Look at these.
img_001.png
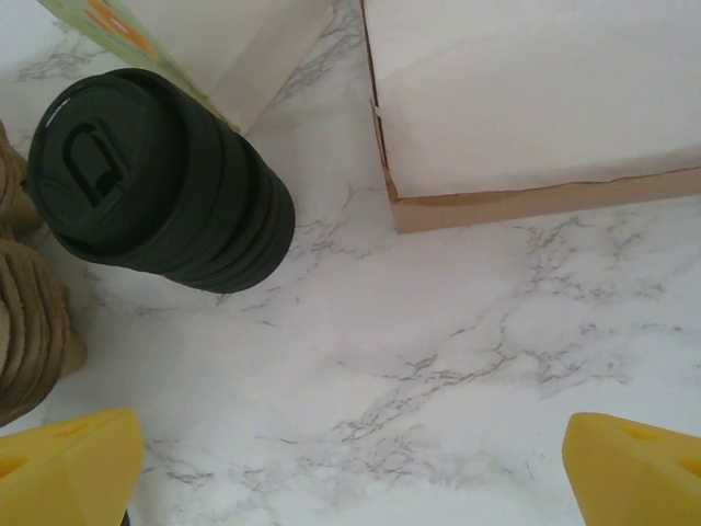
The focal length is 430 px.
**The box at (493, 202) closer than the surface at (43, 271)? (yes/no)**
Yes

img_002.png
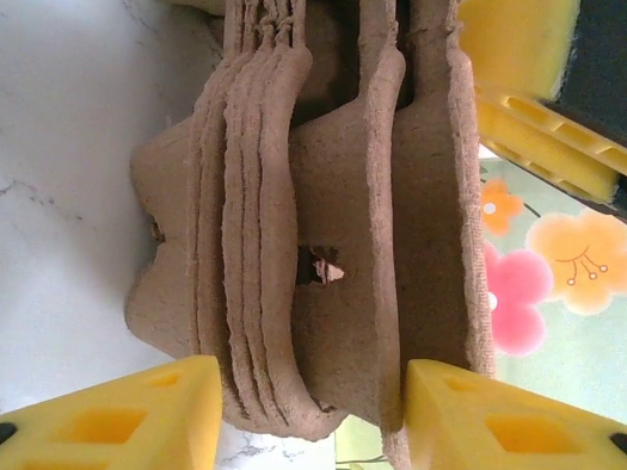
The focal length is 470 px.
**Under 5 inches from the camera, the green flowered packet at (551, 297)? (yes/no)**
No

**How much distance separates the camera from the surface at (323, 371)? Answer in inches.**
3.9 inches, roughly.

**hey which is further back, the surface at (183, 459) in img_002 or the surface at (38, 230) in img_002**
The surface at (38, 230) in img_002 is farther.

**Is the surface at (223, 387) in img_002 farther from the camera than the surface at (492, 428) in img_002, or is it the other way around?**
Farther: the surface at (223, 387) in img_002

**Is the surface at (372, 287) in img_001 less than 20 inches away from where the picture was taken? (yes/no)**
Yes

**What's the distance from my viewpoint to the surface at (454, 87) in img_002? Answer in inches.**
The surface at (454, 87) in img_002 sits about 3.5 inches away.

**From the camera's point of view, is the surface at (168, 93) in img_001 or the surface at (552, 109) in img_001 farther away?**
The surface at (552, 109) in img_001, it's more distant.

